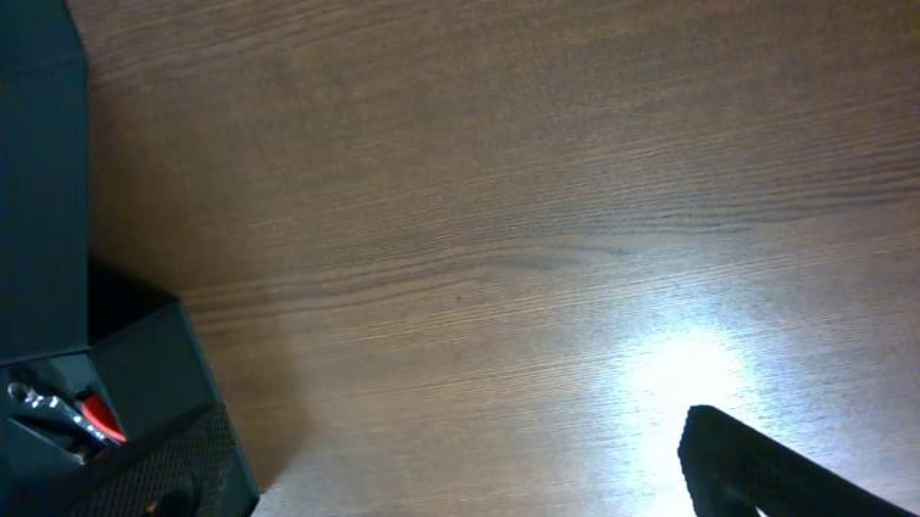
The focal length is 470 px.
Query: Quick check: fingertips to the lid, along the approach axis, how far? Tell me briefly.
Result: Approx. 0.238 meters.
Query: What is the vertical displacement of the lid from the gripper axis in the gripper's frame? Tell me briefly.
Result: That's 0.057 meters up, gripper frame.
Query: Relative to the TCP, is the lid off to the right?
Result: No.
